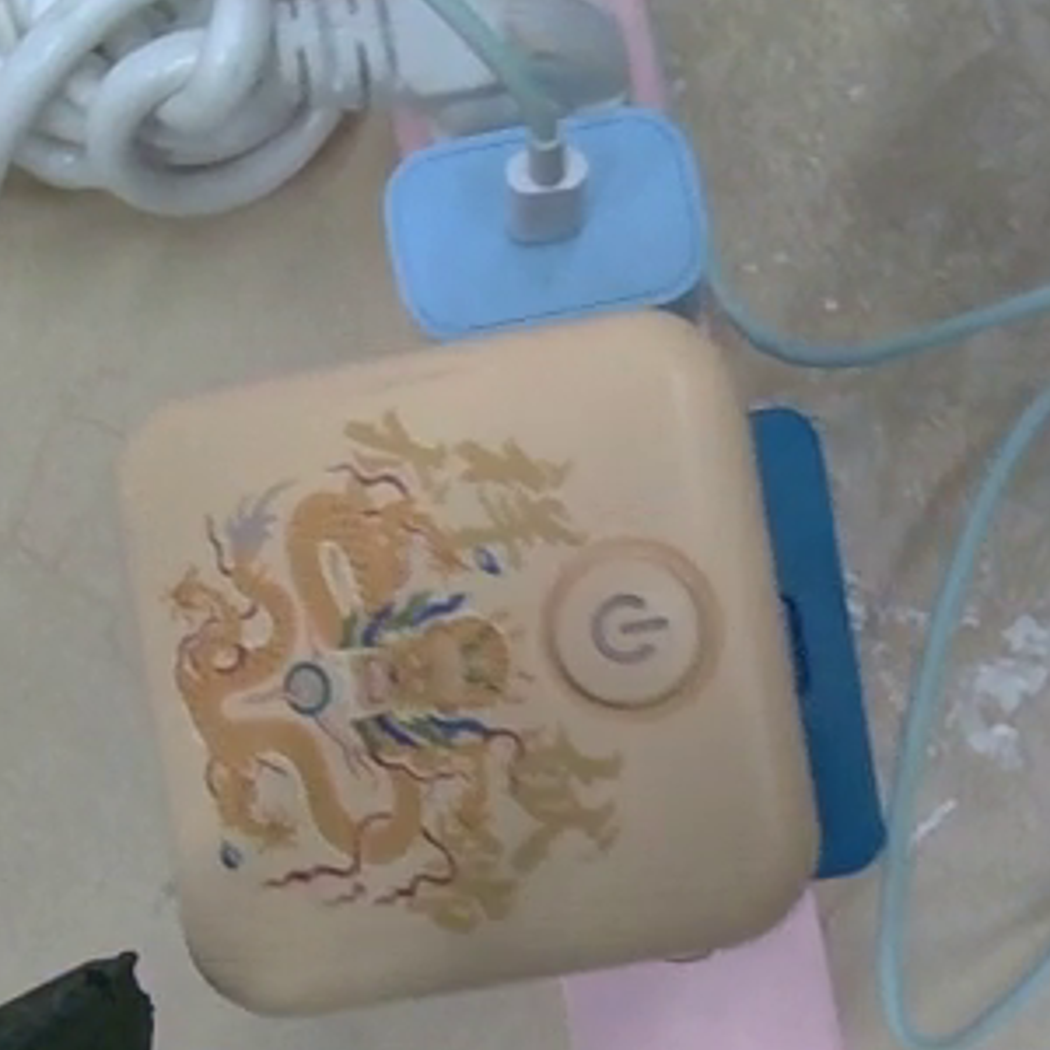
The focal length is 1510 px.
Q: depth of the tan dragon-printed cube
In cm, please. A rough figure will do. Don't use digits.
A: Thirteen centimetres.
Q: Looking at the picture, what's the actual width of the tan dragon-printed cube (cm)? A rough figure will do. Don't use digits.
A: Five centimetres.
